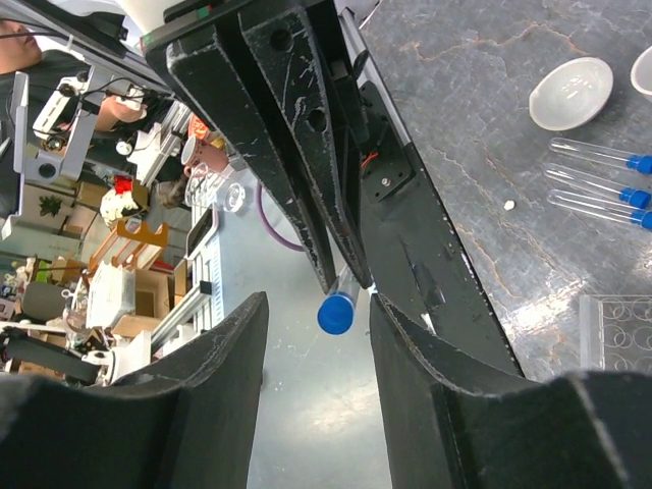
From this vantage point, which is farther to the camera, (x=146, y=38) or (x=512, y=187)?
(x=512, y=187)

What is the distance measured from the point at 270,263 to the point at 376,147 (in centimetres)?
26.8

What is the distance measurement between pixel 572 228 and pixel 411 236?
0.549 ft

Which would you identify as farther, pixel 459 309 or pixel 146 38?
pixel 459 309

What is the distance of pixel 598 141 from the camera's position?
1.097 feet

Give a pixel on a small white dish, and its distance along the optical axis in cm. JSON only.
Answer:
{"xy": [571, 94], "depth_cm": 34.9}

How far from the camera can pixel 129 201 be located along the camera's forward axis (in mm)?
3980

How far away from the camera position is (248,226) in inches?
30.06

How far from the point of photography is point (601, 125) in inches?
13.24

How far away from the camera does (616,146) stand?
1.061ft

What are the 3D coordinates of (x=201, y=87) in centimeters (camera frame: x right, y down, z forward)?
(-4.4, -5.7, 14.4)

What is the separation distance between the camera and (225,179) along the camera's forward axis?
89.2 cm

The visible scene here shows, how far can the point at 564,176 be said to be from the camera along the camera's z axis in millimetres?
348

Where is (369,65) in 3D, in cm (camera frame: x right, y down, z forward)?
(7.0, -27.5, 60.7)

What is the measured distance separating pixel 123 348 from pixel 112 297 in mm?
1726

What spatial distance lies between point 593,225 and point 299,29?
11.86 inches

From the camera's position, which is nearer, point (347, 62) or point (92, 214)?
point (347, 62)

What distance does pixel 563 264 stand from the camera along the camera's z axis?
1.088 ft
